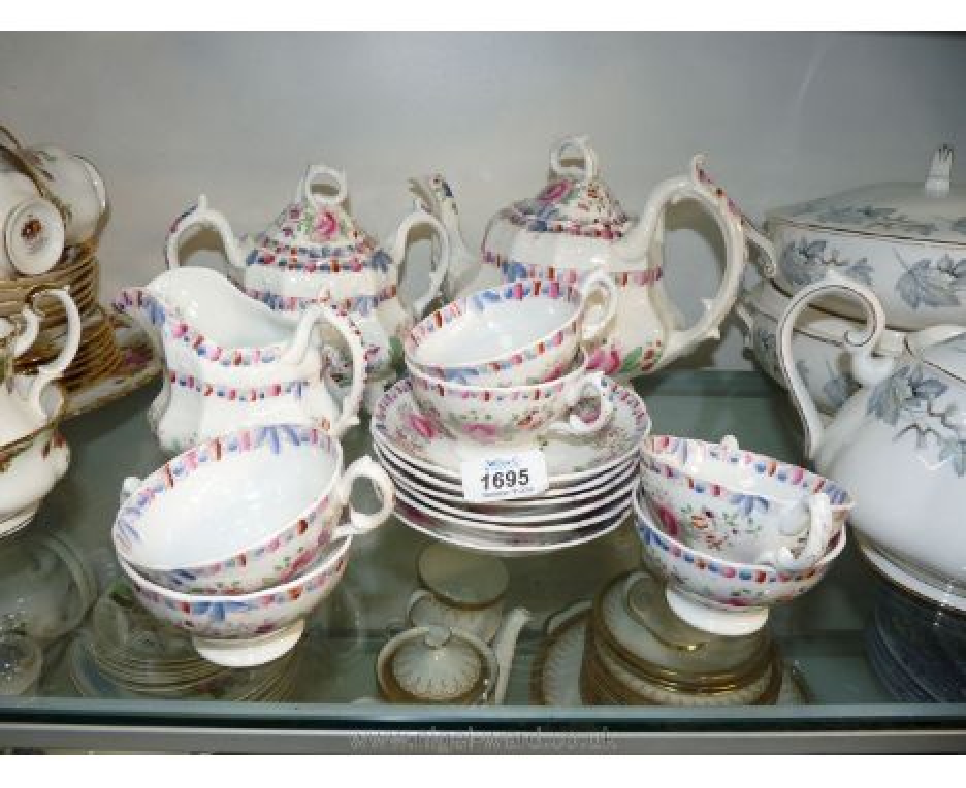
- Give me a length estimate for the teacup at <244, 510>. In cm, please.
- 14.3 cm
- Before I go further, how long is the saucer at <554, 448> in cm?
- 14.5 cm
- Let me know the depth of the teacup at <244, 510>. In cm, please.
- 70.9 cm
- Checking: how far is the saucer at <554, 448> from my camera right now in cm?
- 74.2 cm
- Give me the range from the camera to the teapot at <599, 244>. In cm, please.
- 78.9 cm
